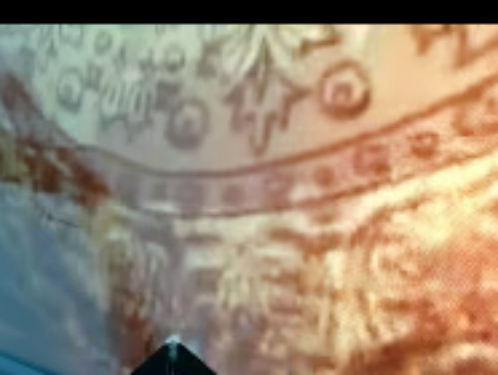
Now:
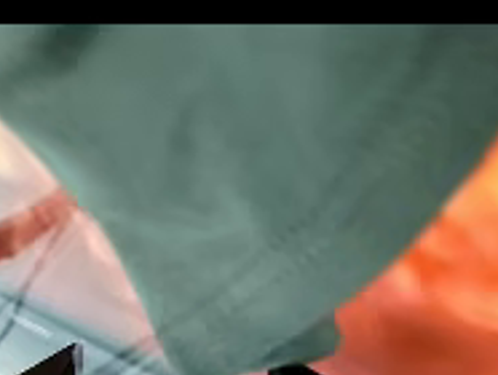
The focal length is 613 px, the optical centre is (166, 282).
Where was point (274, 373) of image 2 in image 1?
on the gripper
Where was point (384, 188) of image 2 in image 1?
out of view
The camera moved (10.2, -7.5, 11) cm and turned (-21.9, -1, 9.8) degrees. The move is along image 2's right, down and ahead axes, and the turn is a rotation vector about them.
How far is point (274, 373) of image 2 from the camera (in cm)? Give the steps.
Match in image 1: it moves with the camera, so can't triangulate
Estimated depth ≈ 18.5 cm
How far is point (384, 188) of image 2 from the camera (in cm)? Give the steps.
Match in image 1: out of view, so can't triangulate
Estimated depth ≈ 15.5 cm
